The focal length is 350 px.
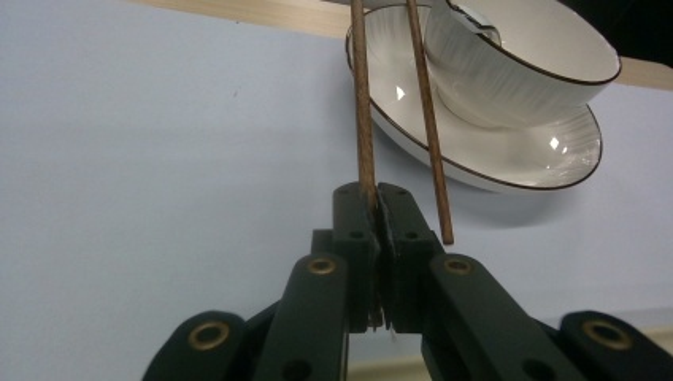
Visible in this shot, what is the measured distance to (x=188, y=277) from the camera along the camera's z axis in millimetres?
142

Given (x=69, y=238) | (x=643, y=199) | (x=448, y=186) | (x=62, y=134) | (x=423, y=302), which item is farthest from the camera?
(x=643, y=199)

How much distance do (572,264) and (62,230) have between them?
0.26m

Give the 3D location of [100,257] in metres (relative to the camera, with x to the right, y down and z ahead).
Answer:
(-0.095, 0.027, 0.137)

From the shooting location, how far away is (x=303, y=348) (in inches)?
1.99

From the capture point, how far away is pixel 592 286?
192 mm

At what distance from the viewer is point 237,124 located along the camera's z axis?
19.6cm

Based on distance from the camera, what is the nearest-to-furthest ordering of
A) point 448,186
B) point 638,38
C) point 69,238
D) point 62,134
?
point 69,238 → point 62,134 → point 448,186 → point 638,38

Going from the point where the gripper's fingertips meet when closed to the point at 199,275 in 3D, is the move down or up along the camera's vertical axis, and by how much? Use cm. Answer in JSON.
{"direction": "down", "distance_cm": 2.8}

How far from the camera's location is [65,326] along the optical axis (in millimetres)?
121

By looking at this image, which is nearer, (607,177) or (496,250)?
(496,250)

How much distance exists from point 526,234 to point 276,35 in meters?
0.22

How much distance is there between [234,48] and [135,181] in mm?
122

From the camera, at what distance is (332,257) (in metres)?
0.07

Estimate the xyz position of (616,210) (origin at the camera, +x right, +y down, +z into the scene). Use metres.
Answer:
(0.194, 0.014, 0.236)

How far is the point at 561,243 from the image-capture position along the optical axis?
0.20 m

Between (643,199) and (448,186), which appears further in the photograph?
(643,199)

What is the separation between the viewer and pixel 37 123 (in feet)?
0.54

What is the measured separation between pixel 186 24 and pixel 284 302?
0.24 metres

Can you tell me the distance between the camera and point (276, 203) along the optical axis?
0.566 ft

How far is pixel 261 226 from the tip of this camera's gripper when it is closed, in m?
0.07

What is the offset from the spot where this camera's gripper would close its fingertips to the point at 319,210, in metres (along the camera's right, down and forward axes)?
(-0.018, 0.003, 0.063)

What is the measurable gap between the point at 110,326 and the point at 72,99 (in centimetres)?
12.3

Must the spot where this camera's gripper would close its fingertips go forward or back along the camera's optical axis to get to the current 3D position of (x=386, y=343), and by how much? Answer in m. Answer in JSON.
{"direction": "forward", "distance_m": 0.025}

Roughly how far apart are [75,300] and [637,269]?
292 millimetres

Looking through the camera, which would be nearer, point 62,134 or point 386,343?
point 386,343

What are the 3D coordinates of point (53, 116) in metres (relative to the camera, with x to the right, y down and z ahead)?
(-0.140, -0.037, 0.168)
